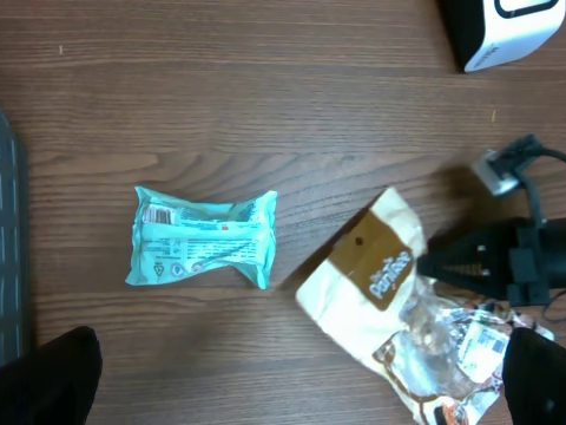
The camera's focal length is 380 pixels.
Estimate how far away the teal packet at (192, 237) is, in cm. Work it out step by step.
Actual size ≈ 12.2 cm
Endpoints: (133, 235), (275, 241)
Size in pixels = √((275 - 133)² + (241 - 235)²) = 142 px
Depth = focal length · actual size / size in pixels = 380 · 12.2 / 142 = 32.6 cm
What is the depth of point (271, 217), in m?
0.333
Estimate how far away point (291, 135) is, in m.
0.372
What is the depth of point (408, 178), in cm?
38.7
